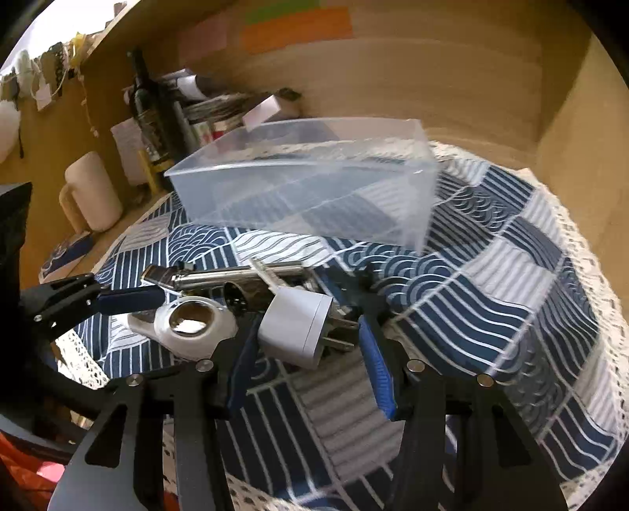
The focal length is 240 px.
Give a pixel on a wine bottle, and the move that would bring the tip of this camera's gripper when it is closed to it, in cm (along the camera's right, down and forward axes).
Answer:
[143,103], offset (-26.7, -29.0, 13.1)

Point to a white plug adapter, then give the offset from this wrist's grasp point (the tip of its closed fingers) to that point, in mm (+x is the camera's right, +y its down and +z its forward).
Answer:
(296, 326), offset (-6, -7, -25)

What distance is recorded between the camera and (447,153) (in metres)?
0.283

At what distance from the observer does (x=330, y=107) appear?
0.359 m

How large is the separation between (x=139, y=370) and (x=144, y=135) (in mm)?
356

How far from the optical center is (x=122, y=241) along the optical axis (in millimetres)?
266

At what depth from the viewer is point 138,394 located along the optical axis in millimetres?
55

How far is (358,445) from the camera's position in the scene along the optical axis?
9.3 cm

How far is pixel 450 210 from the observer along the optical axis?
219 millimetres

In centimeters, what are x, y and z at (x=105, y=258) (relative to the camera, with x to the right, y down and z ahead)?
(-29.2, -0.2, 26.0)

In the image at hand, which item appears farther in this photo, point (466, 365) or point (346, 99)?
point (346, 99)

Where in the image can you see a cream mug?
[92,192]

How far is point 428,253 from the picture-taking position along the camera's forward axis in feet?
0.603

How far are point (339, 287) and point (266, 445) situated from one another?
0.375ft

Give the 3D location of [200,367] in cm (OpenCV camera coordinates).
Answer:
(-3.7, 3.7, 7.2)

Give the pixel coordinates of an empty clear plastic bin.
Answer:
[310, 181]

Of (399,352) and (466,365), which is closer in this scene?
(399,352)

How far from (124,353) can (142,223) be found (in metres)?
0.215

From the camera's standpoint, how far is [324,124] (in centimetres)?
28.0

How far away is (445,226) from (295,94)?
0.333 m

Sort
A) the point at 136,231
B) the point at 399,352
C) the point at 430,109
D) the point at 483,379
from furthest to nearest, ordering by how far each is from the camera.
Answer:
the point at 430,109 > the point at 136,231 > the point at 399,352 > the point at 483,379
